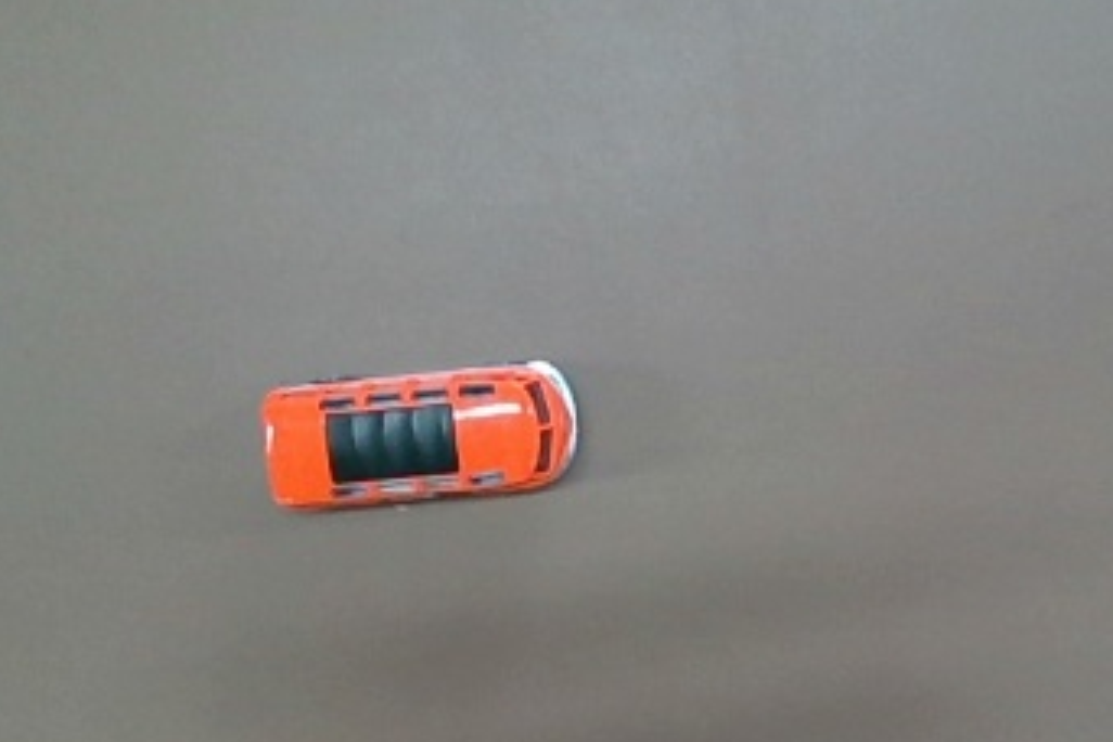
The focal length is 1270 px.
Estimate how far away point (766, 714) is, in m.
0.566
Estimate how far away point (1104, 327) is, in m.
0.536
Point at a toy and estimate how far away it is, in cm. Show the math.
Position in the image: (447, 431)
Endpoints: (269, 450), (577, 421)
Apparent size = sqrt((577 - 269)^2 + (450 - 421)^2) = 309 px
Physical size ≈ 12.2 cm
Distance from the camera = focal length * physical size / apparent size = 1270 * 12.2 / 309 = 50.1 cm
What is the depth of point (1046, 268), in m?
0.531
